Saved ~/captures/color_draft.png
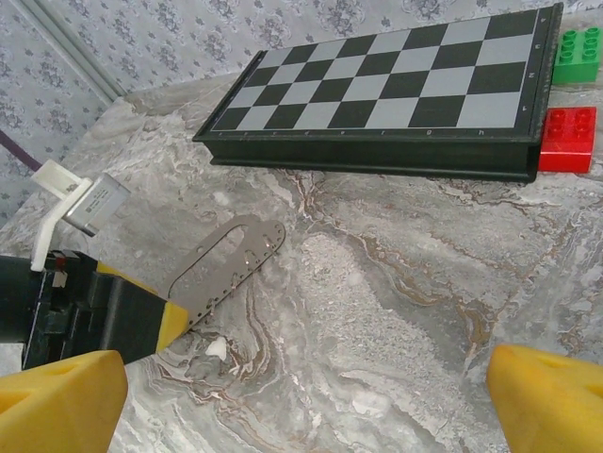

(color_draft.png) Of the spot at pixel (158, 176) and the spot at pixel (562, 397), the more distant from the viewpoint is the spot at pixel (158, 176).
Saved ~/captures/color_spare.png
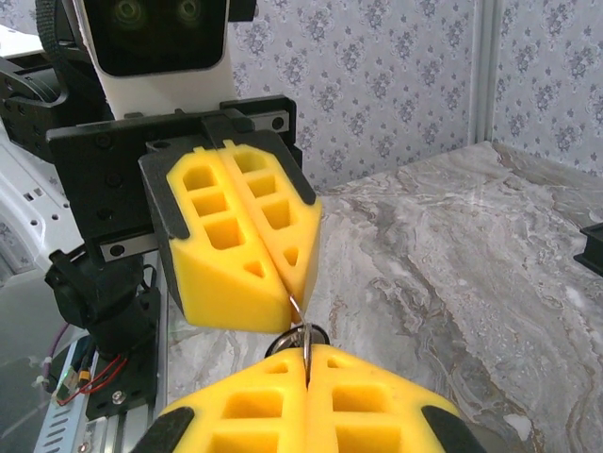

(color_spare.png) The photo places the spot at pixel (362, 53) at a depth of 70.6cm.
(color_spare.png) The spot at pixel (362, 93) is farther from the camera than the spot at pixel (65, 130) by 61.6cm.
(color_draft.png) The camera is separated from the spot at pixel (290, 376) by 26.7cm.
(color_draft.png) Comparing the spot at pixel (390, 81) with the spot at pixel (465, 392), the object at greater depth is the spot at pixel (390, 81).
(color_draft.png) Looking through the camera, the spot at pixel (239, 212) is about 39.4cm away.
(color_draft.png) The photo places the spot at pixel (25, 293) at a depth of 22.7cm.
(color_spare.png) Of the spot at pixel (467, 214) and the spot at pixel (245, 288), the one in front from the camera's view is the spot at pixel (245, 288).
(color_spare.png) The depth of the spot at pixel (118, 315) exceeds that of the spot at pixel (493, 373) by 6.6cm.
